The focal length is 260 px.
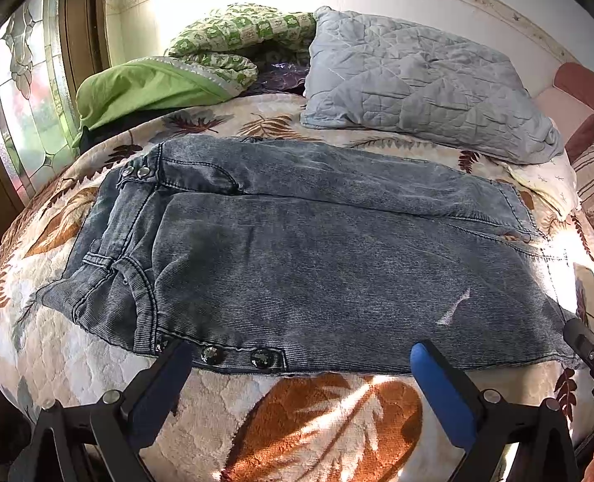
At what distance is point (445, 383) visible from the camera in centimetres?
7.1

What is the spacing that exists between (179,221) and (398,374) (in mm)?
216

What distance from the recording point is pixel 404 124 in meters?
0.45

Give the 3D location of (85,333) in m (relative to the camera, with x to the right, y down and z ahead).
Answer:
(-0.181, 0.072, 0.153)

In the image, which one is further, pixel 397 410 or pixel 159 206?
pixel 159 206

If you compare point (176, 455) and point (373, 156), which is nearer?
point (176, 455)

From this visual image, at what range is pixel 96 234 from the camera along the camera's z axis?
22.5cm

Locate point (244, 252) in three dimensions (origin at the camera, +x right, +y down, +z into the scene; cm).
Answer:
(-4.3, 0.9, 20.7)

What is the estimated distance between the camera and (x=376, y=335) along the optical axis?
0.551ft

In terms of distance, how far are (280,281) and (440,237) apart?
17.7cm

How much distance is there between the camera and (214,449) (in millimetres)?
117

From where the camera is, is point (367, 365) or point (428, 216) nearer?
point (367, 365)

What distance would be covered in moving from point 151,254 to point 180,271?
36 millimetres

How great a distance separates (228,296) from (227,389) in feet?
0.22

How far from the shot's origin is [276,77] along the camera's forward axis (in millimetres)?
581

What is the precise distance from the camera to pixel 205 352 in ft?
0.46

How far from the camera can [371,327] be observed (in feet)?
0.57

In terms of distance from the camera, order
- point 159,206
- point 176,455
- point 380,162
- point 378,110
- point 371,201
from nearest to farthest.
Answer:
point 176,455 → point 159,206 → point 371,201 → point 380,162 → point 378,110

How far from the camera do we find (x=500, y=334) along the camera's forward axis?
164 mm

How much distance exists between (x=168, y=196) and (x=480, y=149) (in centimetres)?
59.7

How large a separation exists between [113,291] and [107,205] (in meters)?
0.16

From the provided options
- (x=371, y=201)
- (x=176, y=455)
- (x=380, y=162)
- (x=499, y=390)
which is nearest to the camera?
(x=176, y=455)

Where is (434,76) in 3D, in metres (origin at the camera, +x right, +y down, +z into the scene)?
(0.277, -0.350, 0.395)
